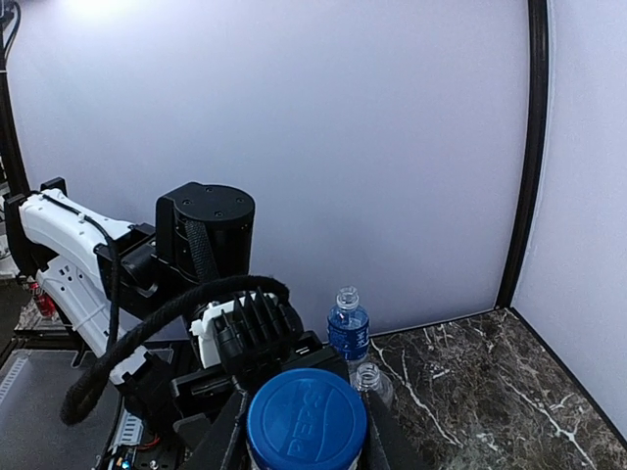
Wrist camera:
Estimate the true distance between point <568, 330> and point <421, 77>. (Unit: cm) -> 56.8 cm
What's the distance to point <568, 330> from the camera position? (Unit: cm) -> 51.2 cm
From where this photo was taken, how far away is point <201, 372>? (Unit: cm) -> 17.9 cm
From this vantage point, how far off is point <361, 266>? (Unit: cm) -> 63.9 cm
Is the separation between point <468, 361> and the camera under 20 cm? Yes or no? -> No
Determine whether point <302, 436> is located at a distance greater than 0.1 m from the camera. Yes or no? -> No
